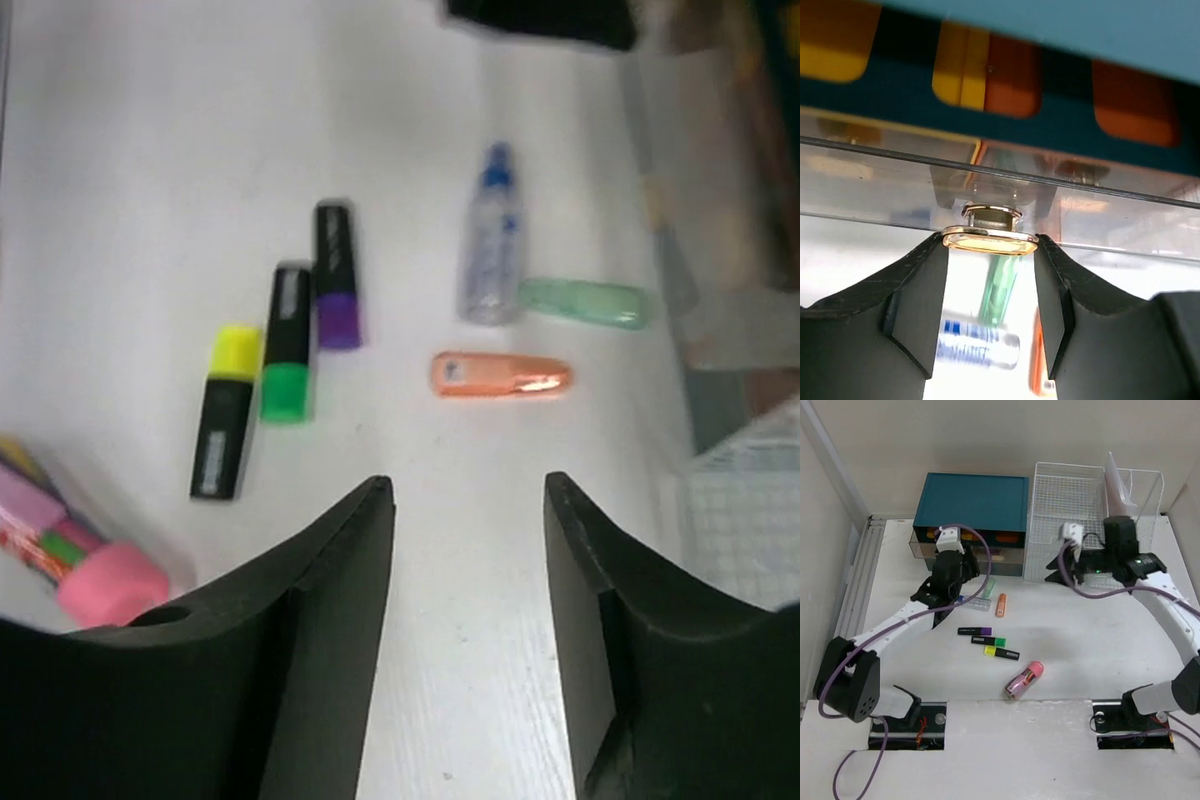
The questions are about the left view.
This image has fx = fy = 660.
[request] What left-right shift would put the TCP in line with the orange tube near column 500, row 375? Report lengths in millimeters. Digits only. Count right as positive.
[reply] +12
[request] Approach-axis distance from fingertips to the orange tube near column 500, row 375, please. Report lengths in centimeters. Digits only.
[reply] 19.1
